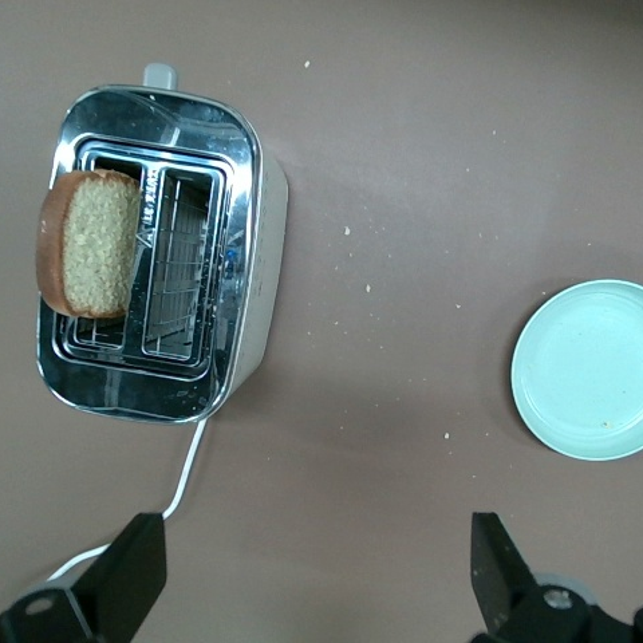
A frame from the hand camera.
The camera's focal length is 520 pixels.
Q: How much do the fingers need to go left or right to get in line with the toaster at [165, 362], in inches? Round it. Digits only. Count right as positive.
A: -5
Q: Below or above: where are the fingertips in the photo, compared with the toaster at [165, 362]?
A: Below.
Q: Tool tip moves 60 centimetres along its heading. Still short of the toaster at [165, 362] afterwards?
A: No.
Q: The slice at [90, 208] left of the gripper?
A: Yes.
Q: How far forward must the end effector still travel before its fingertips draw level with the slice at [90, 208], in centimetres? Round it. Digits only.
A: 20
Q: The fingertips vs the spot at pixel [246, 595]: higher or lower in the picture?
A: Higher.
